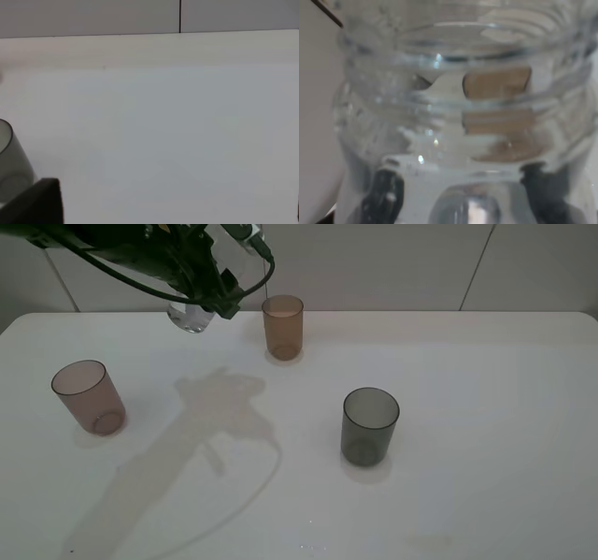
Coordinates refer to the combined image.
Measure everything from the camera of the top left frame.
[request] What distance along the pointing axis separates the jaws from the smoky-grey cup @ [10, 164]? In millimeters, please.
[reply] ~178 mm
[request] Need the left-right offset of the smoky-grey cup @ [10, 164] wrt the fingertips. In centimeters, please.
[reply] 18.9 cm to the left
